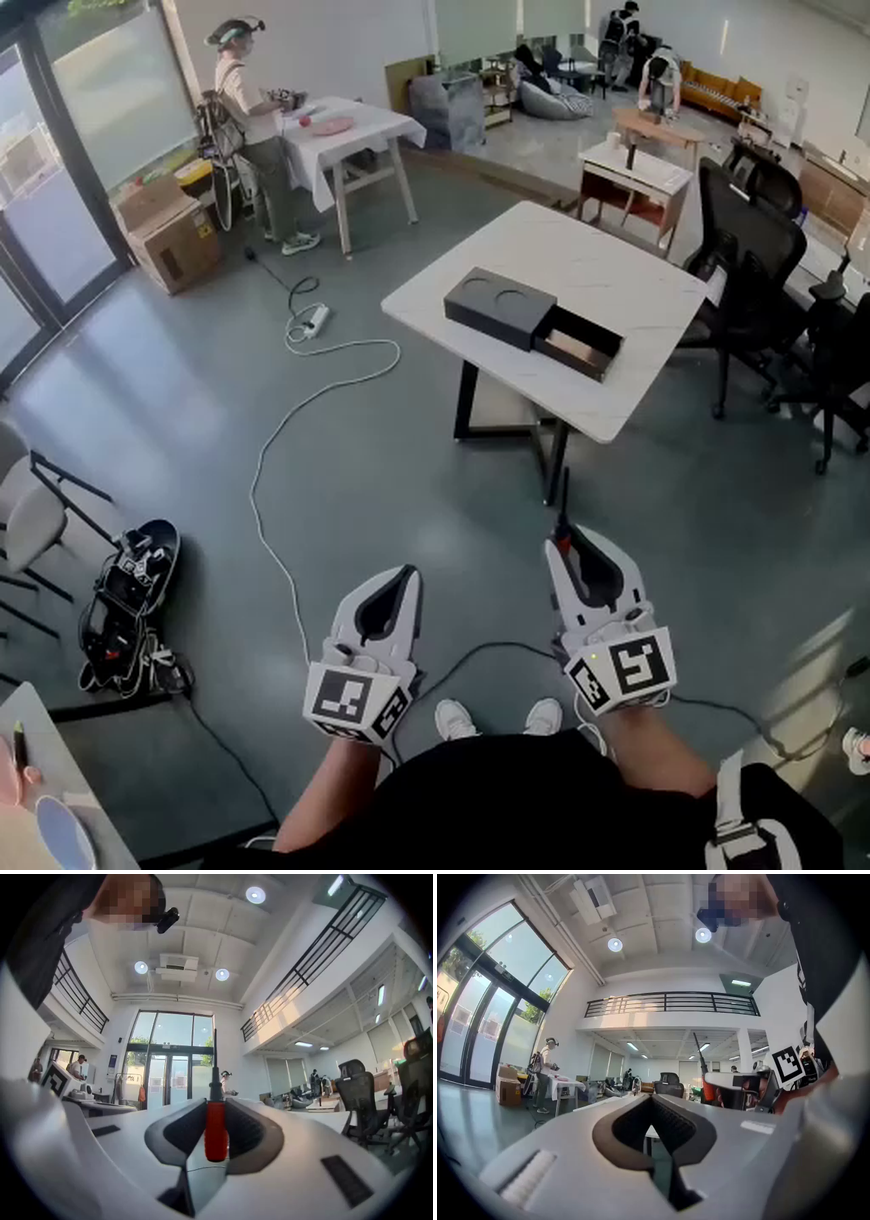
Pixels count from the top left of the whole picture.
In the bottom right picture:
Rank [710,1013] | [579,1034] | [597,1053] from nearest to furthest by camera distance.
[710,1013]
[579,1034]
[597,1053]

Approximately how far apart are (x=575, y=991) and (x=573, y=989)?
0.432 ft

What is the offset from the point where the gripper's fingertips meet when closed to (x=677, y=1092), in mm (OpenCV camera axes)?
(363, 622, 1284)

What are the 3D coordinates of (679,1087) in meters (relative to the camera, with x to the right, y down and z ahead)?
(0.400, 0.615, 1.400)

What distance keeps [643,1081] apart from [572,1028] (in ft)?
19.40

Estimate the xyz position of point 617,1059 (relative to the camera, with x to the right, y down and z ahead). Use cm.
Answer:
(-249.0, 105.2, 722.1)

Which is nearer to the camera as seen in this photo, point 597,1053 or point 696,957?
point 696,957

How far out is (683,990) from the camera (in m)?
3.33

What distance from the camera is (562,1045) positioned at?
280.4cm

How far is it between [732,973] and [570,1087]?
26.593ft

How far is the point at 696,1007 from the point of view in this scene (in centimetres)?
297.8

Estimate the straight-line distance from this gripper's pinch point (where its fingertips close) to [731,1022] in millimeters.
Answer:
3311

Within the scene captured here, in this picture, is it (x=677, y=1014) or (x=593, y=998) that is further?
(x=593, y=998)

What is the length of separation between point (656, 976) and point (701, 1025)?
2783 mm

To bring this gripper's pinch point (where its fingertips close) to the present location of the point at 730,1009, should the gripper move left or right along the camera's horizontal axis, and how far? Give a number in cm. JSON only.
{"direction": "right", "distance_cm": 257.9}

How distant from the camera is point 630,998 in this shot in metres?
3.50

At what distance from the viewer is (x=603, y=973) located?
3.99m

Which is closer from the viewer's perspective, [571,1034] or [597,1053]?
[571,1034]

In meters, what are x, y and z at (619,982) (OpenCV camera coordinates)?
(-1.443, -2.777, 3.988)

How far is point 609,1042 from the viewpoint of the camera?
18.368ft

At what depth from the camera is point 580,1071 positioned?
12.088 ft

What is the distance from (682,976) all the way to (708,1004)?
158.2 centimetres

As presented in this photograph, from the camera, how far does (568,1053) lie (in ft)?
10.05

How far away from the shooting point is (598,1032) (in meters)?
4.19

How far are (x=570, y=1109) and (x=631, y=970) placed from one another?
576.3cm

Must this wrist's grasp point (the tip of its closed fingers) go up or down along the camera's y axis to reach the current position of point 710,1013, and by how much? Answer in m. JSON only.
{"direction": "up", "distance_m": 0.969}

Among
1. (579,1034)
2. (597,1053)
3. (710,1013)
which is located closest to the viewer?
(710,1013)
